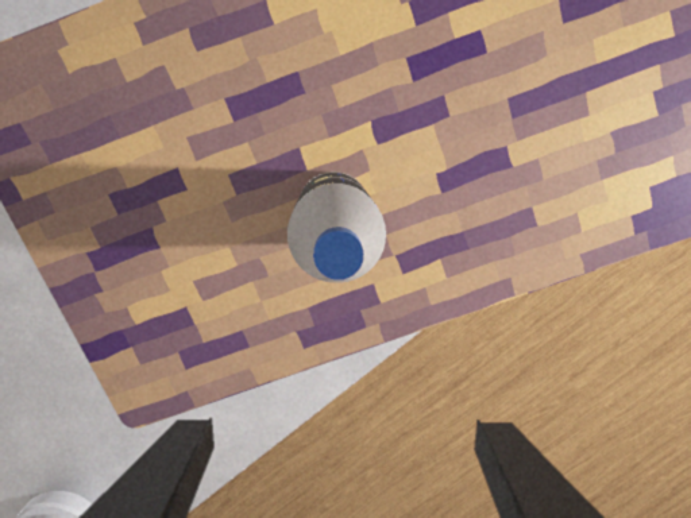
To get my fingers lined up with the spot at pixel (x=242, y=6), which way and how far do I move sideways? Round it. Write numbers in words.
Left by nine centimetres.

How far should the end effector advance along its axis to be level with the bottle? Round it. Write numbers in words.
Eighteen centimetres.

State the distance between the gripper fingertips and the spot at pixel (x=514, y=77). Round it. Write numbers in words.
Forty-three centimetres.

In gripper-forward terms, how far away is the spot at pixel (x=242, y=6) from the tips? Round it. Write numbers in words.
Thirty-seven centimetres.

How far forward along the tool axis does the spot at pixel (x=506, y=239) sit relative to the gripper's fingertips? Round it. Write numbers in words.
Thirty-eight centimetres.

